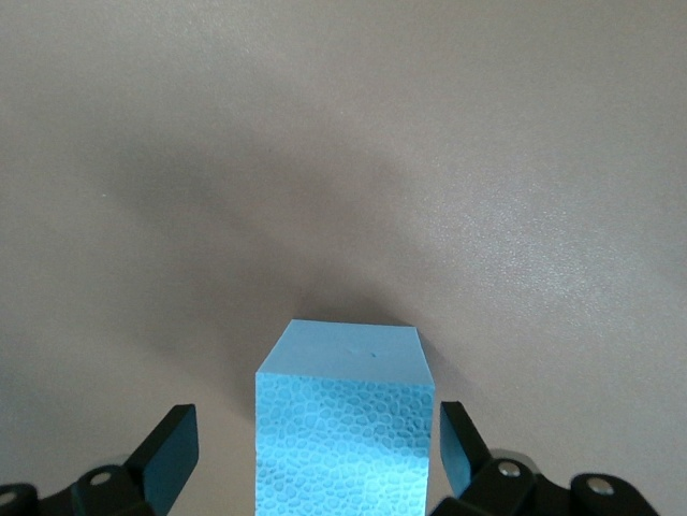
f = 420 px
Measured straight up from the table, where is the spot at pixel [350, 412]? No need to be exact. 0.06 m.
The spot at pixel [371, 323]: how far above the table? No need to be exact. 0.00 m.
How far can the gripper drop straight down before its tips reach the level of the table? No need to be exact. 0.03 m.
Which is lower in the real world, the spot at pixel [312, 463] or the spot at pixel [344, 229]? The spot at pixel [344, 229].
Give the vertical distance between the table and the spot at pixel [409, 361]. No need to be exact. 0.04 m.
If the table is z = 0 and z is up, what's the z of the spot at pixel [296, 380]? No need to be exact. 0.06 m.
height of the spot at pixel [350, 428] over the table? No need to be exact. 0.06 m.
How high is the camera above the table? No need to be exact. 0.19 m.
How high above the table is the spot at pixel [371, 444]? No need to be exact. 0.06 m.
